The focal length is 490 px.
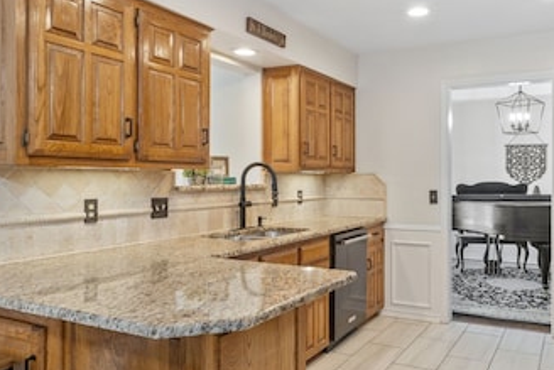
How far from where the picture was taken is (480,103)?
7.85 metres

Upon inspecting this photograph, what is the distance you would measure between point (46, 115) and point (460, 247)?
5.70 m

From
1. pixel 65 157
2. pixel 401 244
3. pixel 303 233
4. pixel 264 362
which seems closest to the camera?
pixel 264 362

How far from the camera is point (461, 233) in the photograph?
21.5 ft

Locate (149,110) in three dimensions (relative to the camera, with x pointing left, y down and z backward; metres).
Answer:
(0.63, -0.38, -2.56)

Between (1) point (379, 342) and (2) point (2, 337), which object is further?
(1) point (379, 342)

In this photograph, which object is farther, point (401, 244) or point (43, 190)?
point (401, 244)

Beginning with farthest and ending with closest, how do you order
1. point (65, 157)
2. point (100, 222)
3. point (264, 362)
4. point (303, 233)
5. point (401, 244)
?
point (401, 244)
point (303, 233)
point (100, 222)
point (65, 157)
point (264, 362)

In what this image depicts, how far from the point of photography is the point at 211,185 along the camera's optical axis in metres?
3.47

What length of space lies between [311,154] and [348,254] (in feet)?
2.87

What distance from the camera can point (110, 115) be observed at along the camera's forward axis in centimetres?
238

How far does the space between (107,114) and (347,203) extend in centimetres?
294

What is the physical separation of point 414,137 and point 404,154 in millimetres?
186

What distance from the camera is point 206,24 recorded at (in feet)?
9.56

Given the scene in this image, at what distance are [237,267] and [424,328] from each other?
2665 millimetres

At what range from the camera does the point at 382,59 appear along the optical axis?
464 cm

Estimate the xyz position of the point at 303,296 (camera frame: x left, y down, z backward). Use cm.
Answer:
(-9, 36, -157)

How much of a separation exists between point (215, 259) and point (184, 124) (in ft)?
2.70

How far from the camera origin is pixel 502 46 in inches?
159

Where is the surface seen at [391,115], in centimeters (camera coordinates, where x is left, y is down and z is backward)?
(-111, -67, -461)

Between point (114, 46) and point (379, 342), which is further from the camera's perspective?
point (379, 342)

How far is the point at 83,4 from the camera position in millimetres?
2276

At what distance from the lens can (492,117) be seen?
775 cm
